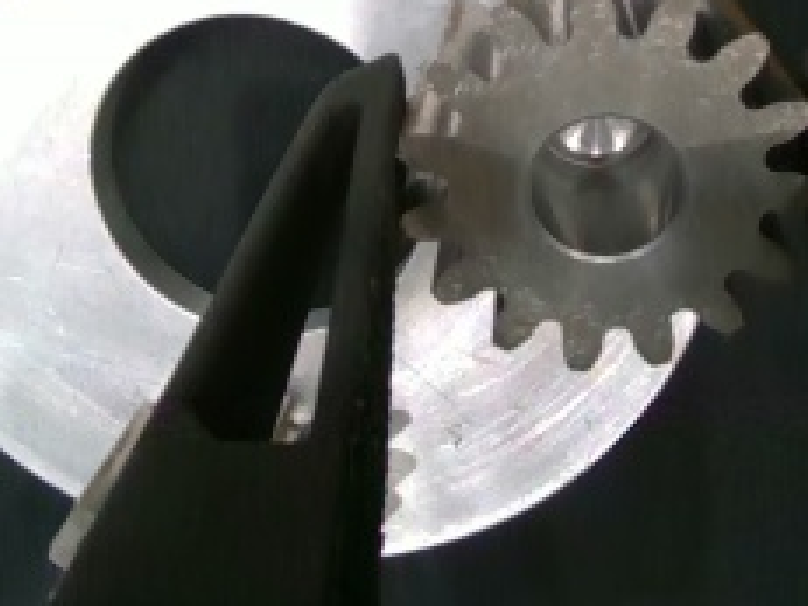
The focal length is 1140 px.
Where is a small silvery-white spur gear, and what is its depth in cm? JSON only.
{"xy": [582, 103], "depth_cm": 10.6}
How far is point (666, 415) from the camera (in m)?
0.183
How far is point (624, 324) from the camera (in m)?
0.113
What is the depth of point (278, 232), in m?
0.093
